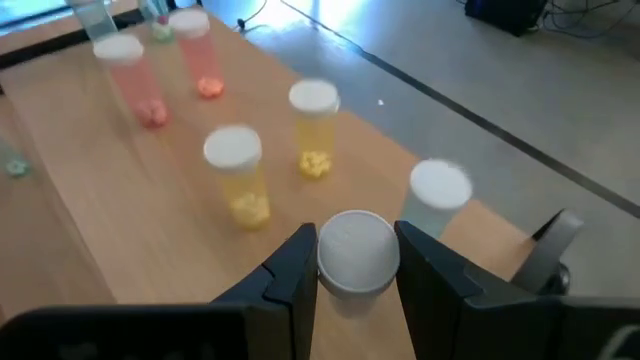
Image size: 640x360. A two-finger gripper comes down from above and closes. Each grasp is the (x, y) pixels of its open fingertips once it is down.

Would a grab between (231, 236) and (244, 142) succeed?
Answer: Yes

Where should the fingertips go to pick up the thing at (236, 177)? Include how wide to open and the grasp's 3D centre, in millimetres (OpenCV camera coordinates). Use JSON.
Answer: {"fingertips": [[197, 197], [286, 172]], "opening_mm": 48, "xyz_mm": [-45, 2, 174]}

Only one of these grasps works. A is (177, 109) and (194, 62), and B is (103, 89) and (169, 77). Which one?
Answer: B

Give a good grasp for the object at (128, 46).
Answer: [[100, 96], [171, 73]]

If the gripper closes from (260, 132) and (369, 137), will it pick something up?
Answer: Yes

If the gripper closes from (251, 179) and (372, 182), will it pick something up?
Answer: No

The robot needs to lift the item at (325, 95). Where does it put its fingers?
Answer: [[274, 133], [354, 134]]

